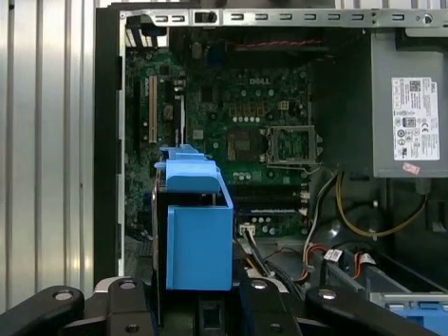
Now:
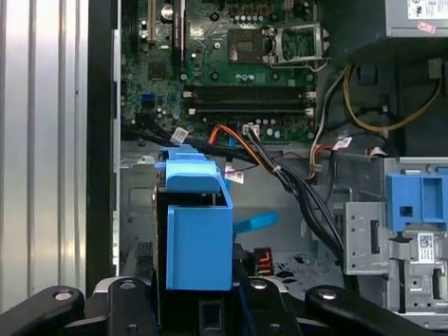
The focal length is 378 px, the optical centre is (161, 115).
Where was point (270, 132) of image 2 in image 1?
[265, 229]
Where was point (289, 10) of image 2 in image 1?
[284, 111]
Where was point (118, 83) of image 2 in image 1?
[121, 224]
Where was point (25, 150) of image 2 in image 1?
[32, 240]
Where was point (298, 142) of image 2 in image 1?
[292, 237]
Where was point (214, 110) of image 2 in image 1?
hidden
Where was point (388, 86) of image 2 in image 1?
[379, 182]
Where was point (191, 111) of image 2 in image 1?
hidden
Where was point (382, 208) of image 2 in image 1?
out of view
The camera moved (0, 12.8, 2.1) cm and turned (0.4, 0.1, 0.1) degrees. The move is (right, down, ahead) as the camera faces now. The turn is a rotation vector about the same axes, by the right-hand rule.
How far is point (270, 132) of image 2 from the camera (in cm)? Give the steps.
In image 1: (265, 229)
Lens distortion: small
With the camera's turn undone = (265, 229) rotated by (-0.4, -0.1, -0.1) degrees = (265, 232)
Shift in y = 232 − 132 = 100 px
Pixels from centre = 232 − 115 = 117 px
Depth = (focal length × move down − pixels from centre × move ahead) ÷ shift = (378 × 12.8 − 117 × 2.1) ÷ 100 = (4838.4 − 245.7) ÷ 100 = 4592.7 ÷ 100 = 45.9 cm
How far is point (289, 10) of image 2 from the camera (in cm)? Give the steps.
In image 1: (284, 111)
Lens distortion: small
With the camera's turn undone = (284, 111) rotated by (-0.4, -0.1, -0.1) degrees = (283, 113)
Shift in y = 113 − 10 = 103 px
Pixels from centre = 113 − 115 = -2 px
Depth = (focal length × move down − pixels from centre × move ahead) ÷ shift = (378 × 12.8 − (-2) × 2.1) ÷ 103 = (4838.4 − (-4.2)) ÷ 103 = 4842.6 ÷ 103 = 47.0 cm
